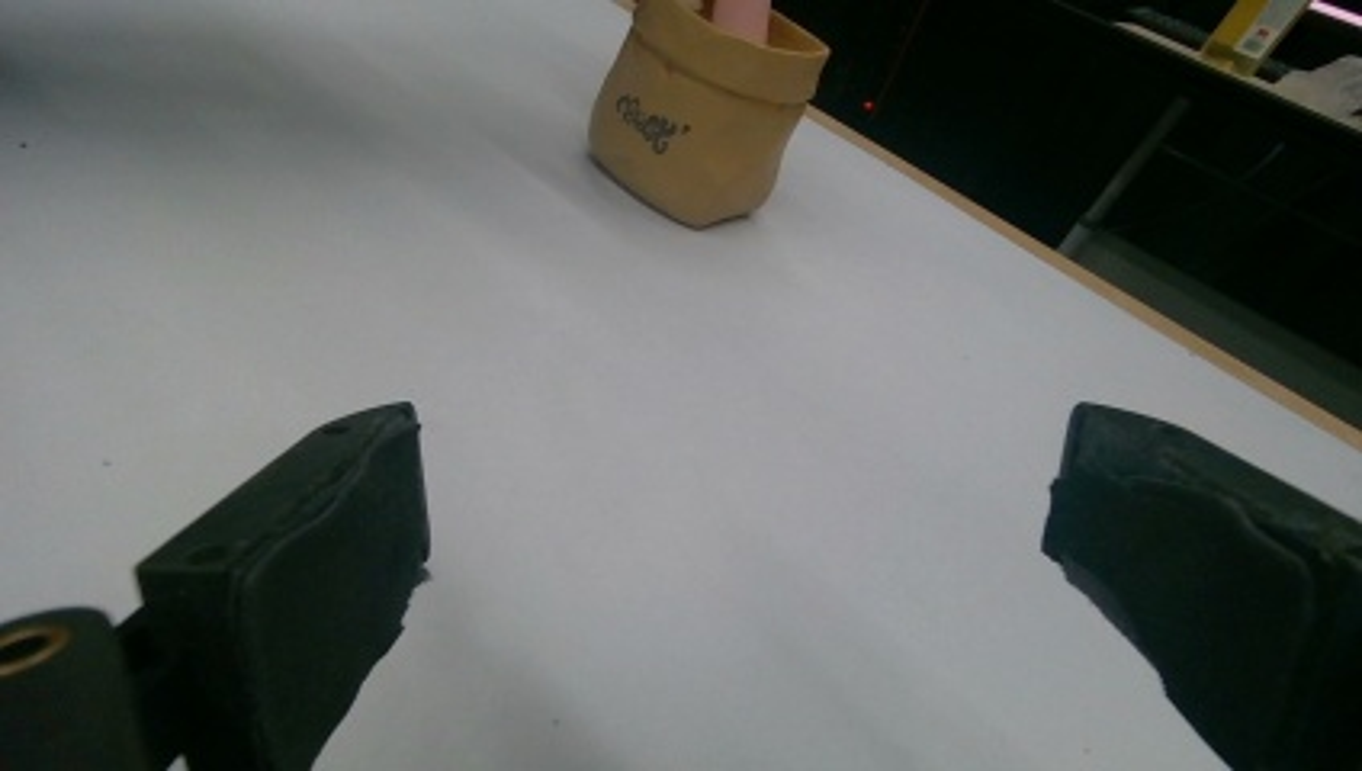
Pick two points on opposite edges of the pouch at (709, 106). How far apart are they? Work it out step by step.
Physical size ~ 7.7 cm
Endpoints: (611, 68), (788, 137)
Apparent size = sqrt((788 - 611)**2 + (137 - 68)**2) = 190 px
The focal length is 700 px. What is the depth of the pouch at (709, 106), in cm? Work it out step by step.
Distance from the camera = focal length * physical size / apparent size = 700 * 7.7 / 190 = 28.4 cm
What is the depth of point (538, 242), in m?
0.250
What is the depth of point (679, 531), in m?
0.172
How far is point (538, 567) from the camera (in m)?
0.153
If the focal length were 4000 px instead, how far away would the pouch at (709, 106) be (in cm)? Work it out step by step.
Distance from the camera = focal length * physical size / apparent size = 4000 * 7.7 / 190 = 162.1 cm
